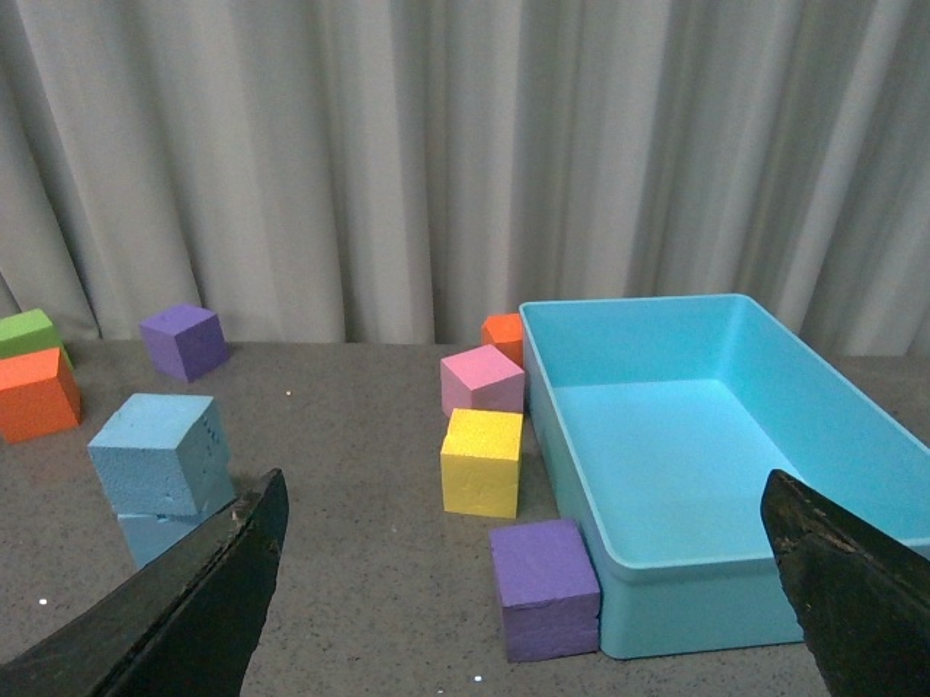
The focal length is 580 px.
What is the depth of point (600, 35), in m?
0.584
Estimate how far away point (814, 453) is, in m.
0.485
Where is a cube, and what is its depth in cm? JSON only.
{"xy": [544, 574], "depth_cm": 34.8}
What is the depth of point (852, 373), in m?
0.654
